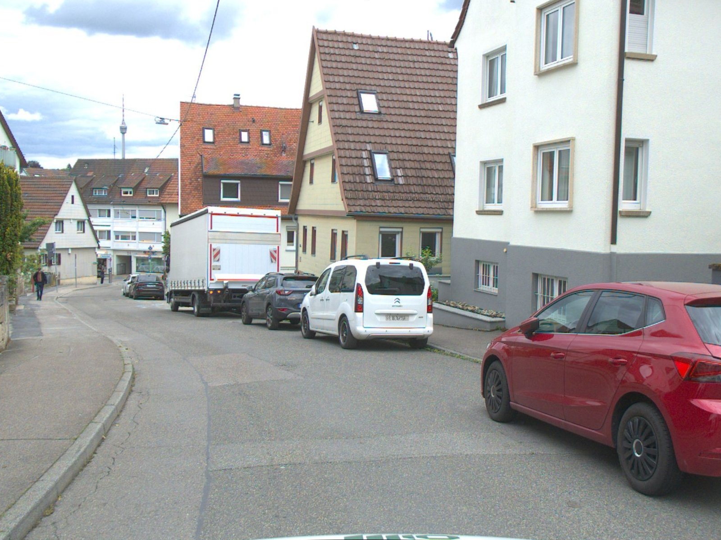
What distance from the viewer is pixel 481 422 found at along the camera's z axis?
751 centimetres

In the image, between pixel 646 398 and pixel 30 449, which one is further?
pixel 30 449

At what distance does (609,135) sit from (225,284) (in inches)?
564

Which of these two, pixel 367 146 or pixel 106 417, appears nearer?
pixel 106 417

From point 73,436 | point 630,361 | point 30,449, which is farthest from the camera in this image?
point 73,436

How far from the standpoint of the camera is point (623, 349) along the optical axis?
215 inches

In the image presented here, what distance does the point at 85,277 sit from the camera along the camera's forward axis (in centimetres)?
7371

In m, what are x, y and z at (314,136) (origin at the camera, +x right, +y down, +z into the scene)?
(-1.92, -5.29, 30.13)

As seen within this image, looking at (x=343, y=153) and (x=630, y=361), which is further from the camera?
(x=343, y=153)

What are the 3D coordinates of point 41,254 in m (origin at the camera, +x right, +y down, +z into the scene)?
(-29.32, -1.42, 66.94)

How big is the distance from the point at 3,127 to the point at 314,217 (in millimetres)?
24015

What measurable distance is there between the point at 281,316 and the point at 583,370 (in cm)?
1398

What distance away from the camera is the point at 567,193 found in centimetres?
1565

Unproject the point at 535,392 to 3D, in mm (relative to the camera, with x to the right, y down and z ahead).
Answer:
(1620, 1080, 6749)

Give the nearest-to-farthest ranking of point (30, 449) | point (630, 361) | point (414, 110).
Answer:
point (630, 361)
point (30, 449)
point (414, 110)

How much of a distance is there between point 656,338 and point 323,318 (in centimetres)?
1107

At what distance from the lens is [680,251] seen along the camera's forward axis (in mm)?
13729

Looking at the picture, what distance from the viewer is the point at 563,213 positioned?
15.2 meters

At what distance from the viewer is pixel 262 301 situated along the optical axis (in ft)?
68.2

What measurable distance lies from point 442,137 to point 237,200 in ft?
66.3

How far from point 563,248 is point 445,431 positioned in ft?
29.7

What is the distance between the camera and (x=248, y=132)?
1896 inches

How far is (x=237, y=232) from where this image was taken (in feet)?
80.8
